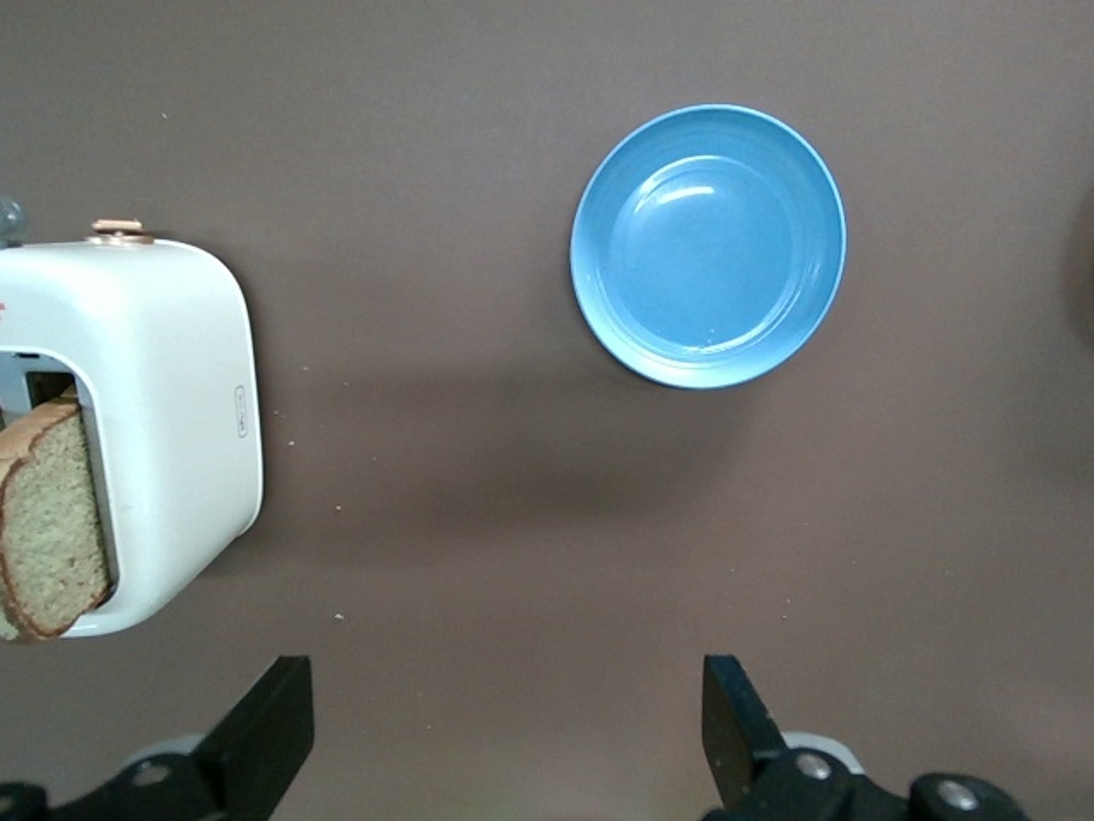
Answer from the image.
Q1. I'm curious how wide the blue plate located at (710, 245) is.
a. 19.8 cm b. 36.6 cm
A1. a. 19.8 cm

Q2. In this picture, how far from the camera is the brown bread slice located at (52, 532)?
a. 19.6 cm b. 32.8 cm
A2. b. 32.8 cm

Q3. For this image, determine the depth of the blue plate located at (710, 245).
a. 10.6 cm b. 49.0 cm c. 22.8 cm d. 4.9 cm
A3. b. 49.0 cm

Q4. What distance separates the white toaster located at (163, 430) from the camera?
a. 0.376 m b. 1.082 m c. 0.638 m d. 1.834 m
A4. a. 0.376 m

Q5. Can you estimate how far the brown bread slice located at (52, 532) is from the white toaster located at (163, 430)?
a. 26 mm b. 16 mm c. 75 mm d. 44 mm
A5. c. 75 mm

